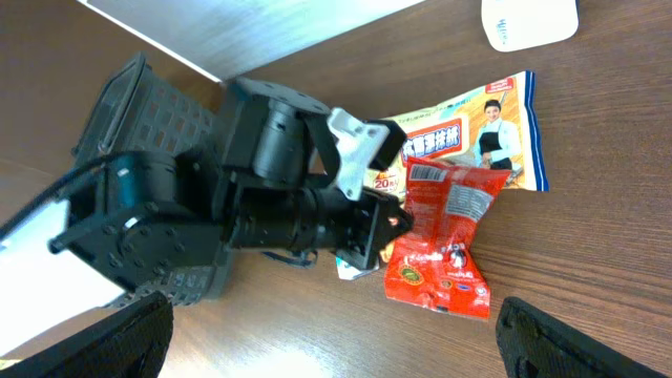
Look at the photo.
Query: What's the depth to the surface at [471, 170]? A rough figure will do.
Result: I'd say 36 centimetres.
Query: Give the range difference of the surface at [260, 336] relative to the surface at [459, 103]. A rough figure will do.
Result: The surface at [260, 336] sits 15 centimetres further back.
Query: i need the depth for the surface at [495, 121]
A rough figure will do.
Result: It's 37 centimetres away.
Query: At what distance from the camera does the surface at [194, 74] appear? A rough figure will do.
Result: About 100 centimetres.
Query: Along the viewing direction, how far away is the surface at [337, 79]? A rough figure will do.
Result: Close to 64 centimetres.
